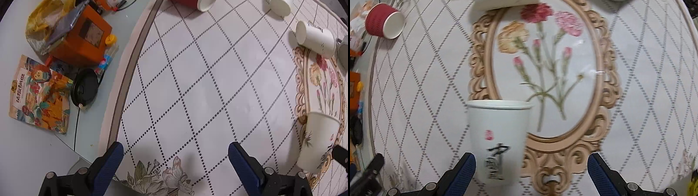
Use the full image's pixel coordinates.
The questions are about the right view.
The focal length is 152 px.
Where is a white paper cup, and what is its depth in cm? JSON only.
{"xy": [497, 140], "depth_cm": 13.4}
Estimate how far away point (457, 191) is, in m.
0.078
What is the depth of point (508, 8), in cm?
19.7
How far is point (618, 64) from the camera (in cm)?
19.0
